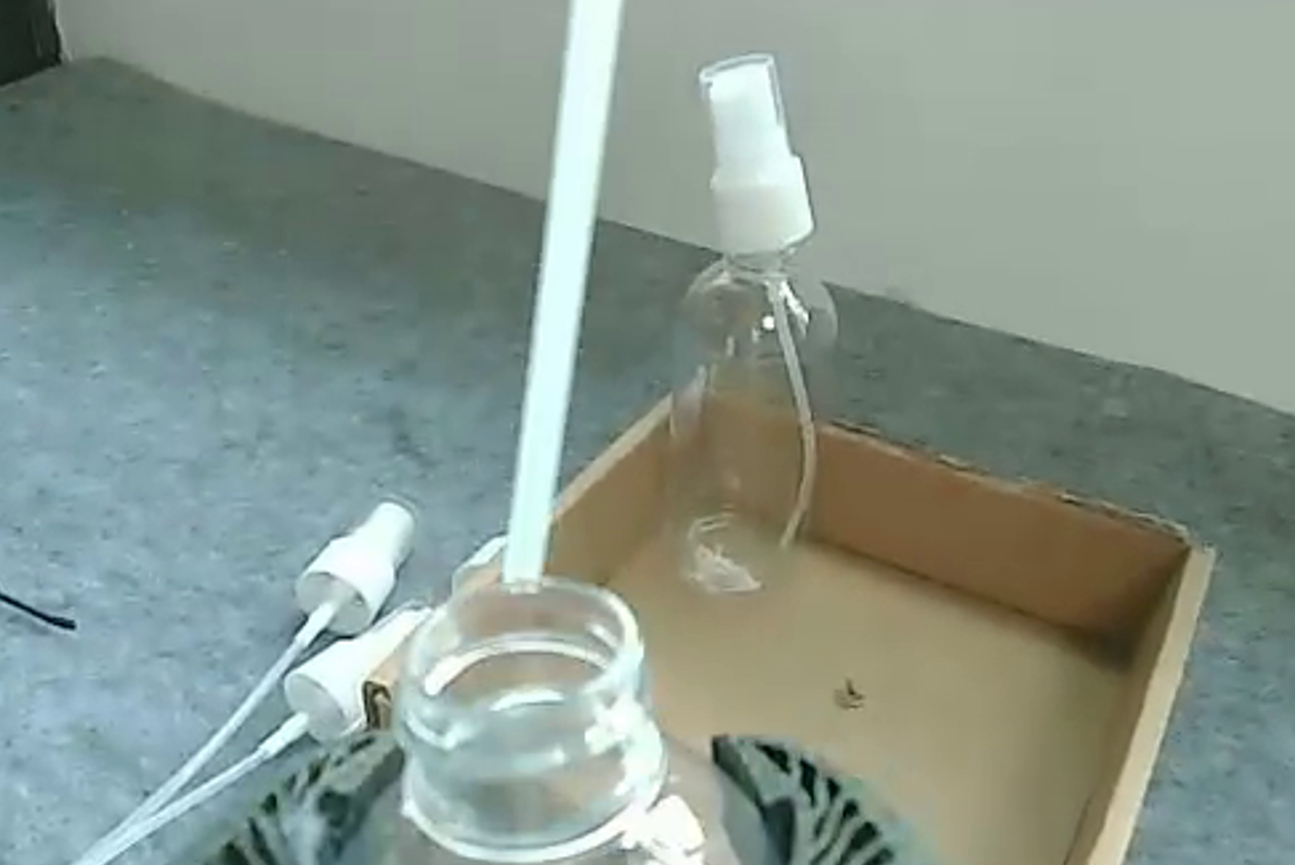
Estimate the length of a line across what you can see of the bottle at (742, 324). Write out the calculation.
Real size ~ 4.1 cm
Endpoints: (678, 319), (837, 332)
Apparent size = sqrt((837 - 678)**2 + (332 - 319)**2) = 160 px
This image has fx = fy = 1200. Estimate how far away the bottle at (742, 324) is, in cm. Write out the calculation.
Depth = focal length * real size / apparent size = 1200 * 4.1 / 160 = 30.8 cm
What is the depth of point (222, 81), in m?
0.644
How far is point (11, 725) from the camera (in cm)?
30.7
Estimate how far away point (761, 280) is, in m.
0.294
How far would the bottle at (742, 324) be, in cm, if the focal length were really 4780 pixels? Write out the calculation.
Depth = focal length * real size / apparent size = 4780 * 4.1 / 160 = 122.5 cm
